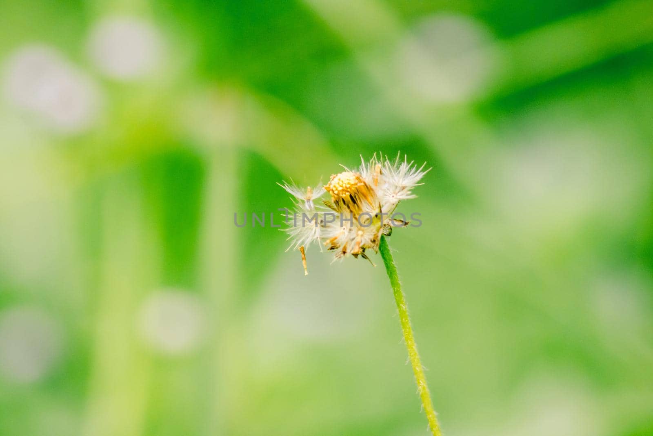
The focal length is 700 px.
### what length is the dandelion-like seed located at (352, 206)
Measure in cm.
1.9

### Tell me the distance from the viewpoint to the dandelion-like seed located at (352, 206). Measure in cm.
8.4

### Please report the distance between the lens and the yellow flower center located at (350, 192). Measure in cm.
8.4

